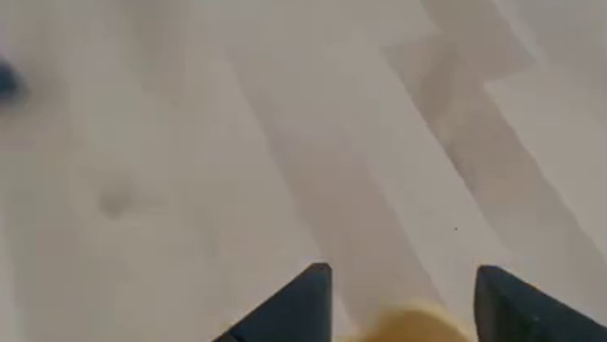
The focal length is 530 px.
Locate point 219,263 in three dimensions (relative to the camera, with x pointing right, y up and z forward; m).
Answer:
(-0.041, -0.047, 0.269)

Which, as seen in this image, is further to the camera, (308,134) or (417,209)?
(308,134)

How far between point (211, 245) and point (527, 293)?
8.20 inches

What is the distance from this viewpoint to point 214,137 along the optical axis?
0.31 metres

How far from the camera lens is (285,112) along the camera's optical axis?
32.2 centimetres

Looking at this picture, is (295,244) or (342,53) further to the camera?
(342,53)

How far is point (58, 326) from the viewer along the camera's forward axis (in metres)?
0.25

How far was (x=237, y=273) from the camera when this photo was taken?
0.27 m

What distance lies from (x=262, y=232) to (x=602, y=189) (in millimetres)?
197

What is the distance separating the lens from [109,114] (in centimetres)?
31.9

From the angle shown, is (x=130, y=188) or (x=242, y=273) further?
(x=130, y=188)

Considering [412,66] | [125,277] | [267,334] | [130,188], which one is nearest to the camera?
[267,334]

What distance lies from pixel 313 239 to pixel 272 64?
0.12 m

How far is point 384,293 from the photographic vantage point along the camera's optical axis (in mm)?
262

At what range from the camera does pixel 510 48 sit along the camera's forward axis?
35.5cm

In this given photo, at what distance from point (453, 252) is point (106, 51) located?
0.788ft

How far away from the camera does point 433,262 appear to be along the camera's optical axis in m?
0.27

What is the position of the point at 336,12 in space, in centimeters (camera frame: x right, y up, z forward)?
(2.3, 10.6, 36.9)

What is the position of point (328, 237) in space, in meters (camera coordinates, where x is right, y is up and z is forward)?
(0.013, -0.035, 0.278)

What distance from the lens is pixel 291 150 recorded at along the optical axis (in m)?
0.31

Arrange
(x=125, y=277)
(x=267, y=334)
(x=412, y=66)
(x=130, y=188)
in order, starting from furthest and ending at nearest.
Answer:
(x=412, y=66) > (x=130, y=188) > (x=125, y=277) > (x=267, y=334)

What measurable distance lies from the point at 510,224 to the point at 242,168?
15.1 centimetres

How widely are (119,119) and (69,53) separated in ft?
0.20
